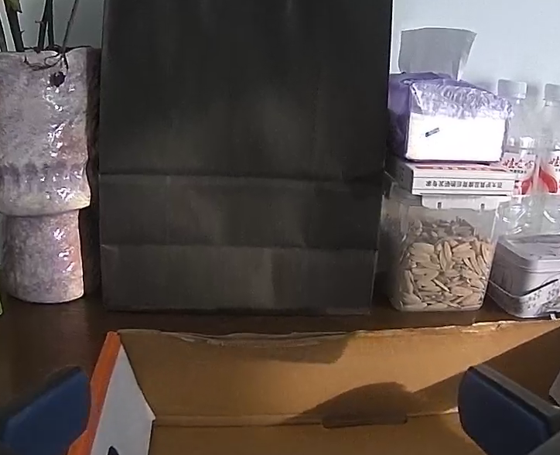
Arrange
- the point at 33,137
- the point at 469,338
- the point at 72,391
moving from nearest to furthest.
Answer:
the point at 72,391 < the point at 469,338 < the point at 33,137

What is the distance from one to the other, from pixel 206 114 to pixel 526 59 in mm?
370

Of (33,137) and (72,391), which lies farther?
(33,137)

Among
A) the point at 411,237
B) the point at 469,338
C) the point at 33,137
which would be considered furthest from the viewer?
the point at 411,237

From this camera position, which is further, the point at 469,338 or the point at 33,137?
the point at 33,137

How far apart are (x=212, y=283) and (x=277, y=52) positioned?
215mm

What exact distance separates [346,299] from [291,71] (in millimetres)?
213

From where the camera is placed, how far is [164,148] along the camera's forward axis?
49.8 centimetres

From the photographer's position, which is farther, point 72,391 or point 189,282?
point 189,282

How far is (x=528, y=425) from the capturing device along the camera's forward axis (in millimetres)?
102

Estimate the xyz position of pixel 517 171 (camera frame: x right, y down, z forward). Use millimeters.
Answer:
(254, -60, 579)

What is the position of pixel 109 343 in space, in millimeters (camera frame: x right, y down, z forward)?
(-100, 68, 323)

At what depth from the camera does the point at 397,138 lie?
1.626 feet

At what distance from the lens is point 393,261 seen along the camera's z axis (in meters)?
0.542

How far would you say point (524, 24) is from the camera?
584mm

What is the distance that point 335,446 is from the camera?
0.348 metres

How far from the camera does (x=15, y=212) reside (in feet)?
1.587

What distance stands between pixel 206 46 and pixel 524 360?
36.0cm

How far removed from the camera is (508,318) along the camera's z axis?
533 millimetres

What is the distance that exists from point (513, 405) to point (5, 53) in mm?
476

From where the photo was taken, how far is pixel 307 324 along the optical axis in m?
0.522

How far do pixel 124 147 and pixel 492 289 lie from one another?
0.387 metres

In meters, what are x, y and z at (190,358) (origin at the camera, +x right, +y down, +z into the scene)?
(-0.055, 0.081, 0.347)
